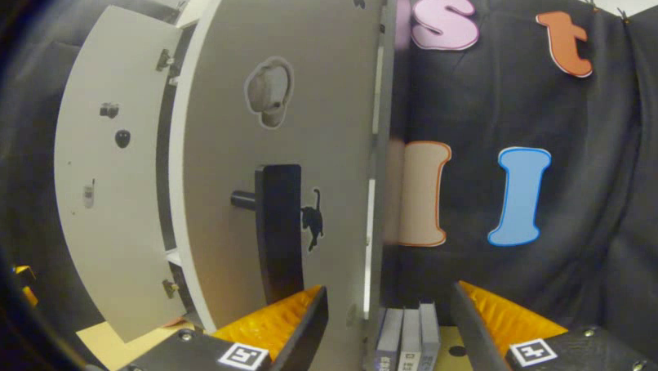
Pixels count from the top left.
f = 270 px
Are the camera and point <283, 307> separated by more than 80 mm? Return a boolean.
True
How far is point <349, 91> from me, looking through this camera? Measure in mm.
261 mm
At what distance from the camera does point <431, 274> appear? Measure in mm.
674 mm
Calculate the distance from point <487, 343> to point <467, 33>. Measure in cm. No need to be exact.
77 cm
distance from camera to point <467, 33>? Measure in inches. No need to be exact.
21 in
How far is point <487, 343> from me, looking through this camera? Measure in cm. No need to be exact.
7 cm
